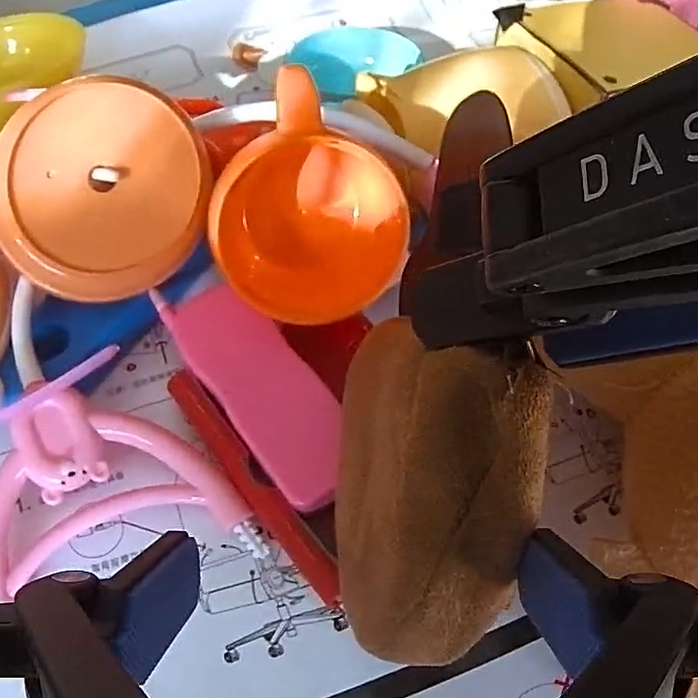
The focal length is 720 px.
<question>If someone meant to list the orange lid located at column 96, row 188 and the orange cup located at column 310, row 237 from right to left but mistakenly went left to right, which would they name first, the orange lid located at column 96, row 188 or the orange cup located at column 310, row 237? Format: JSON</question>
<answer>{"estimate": "the orange lid"}</answer>
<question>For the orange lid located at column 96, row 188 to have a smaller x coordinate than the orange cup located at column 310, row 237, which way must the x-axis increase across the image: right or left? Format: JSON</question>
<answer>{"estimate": "right"}</answer>
